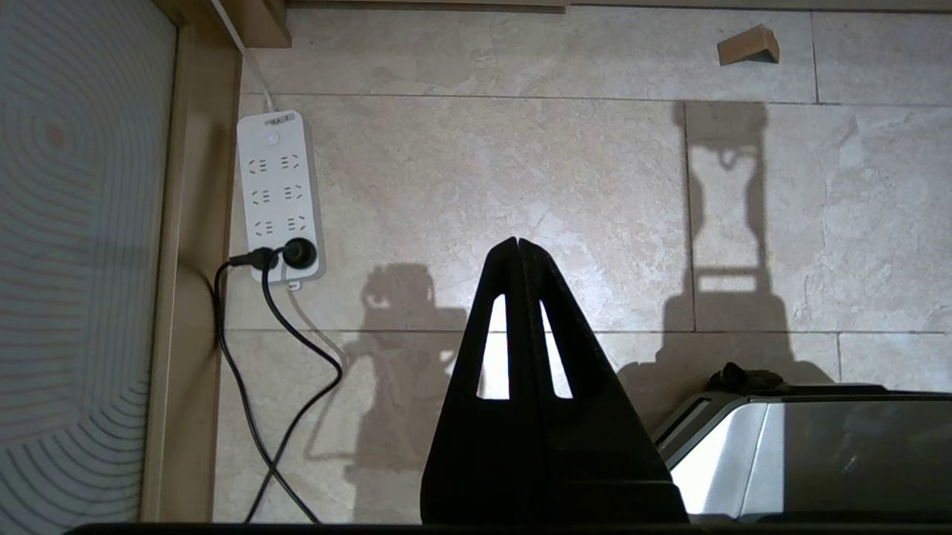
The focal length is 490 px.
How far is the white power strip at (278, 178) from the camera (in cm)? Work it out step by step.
Actual size: about 22.6 cm
Edges: (271, 113), (289, 281)
Size in pixels = sqrt((289 - 271)^2 + (281 - 113)^2) = 169 px
Depth = focal length * actual size / size in pixels = 490 * 22.6 / 169 = 65.5 cm
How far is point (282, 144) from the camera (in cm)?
63.6
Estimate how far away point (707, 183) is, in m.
0.681
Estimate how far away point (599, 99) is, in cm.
68.9
